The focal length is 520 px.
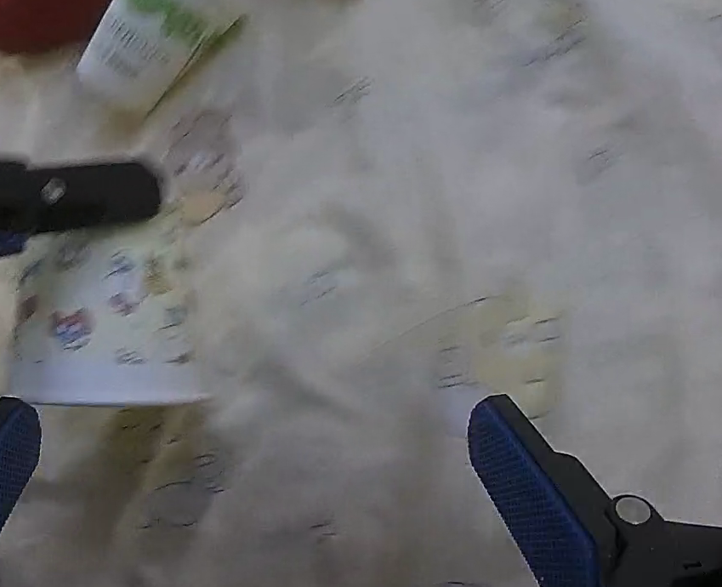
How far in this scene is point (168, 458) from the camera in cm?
20.1

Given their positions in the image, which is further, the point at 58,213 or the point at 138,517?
the point at 138,517

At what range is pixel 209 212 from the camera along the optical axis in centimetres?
24.0

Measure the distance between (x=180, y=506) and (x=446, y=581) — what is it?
0.11 meters

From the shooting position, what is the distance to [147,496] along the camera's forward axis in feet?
0.66

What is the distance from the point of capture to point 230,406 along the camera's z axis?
204 millimetres

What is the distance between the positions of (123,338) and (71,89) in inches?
10.02

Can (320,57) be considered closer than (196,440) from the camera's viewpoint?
No

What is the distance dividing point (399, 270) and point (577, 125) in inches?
3.68

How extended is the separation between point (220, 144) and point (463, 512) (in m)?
0.20

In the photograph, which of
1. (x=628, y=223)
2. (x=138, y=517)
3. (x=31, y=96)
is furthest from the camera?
(x=31, y=96)

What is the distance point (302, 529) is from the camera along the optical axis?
184 mm

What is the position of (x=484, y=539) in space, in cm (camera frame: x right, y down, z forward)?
(4.5, 8.3, 16.2)

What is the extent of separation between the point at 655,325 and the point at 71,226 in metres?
0.18

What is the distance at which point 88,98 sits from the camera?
0.29 meters

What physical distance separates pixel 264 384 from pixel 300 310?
1.29 inches

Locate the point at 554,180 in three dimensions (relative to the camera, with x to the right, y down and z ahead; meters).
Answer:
(0.076, -0.041, 0.190)

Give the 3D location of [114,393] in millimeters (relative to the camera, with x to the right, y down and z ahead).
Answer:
(-63, 27, 125)

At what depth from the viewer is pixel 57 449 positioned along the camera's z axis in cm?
20.5

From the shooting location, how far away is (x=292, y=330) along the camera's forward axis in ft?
0.68

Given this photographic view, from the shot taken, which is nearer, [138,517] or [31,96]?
[138,517]

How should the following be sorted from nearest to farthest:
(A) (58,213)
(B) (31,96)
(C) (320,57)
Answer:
(A) (58,213)
(C) (320,57)
(B) (31,96)

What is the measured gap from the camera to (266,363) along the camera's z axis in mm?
205
